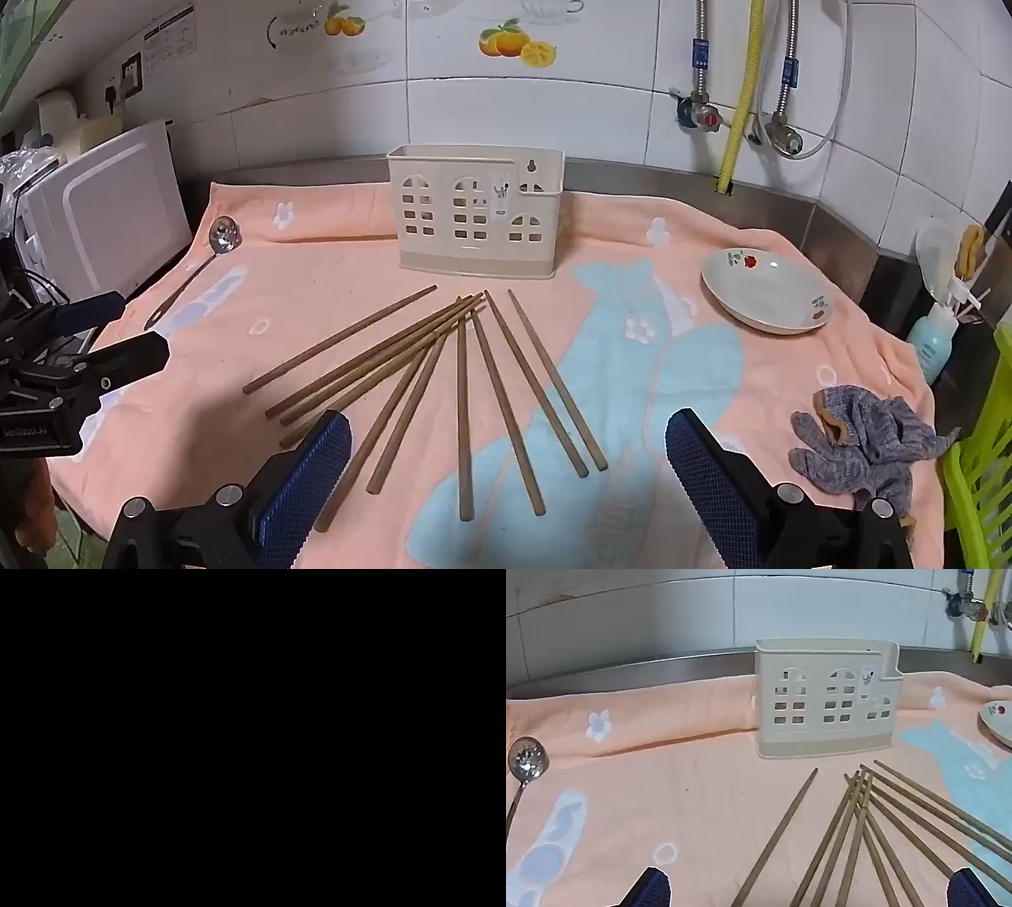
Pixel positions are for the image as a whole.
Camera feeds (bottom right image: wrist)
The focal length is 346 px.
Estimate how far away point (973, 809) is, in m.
0.378
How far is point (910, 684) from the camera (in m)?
0.561
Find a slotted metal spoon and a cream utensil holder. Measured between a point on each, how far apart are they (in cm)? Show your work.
Slotted metal spoon: at (520, 777), depth: about 35.7 cm
Cream utensil holder: at (824, 706), depth: about 41.8 cm
Difference in the image plane: about 43.1 cm
Depth difference = 41.8 - 35.7 = 6.1 cm
Distance = sqrt(difference in the image plane^2 + depth difference^2) = sqrt(43.1^2 + 6.1^2) = 43.5 cm
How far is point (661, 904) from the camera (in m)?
0.097
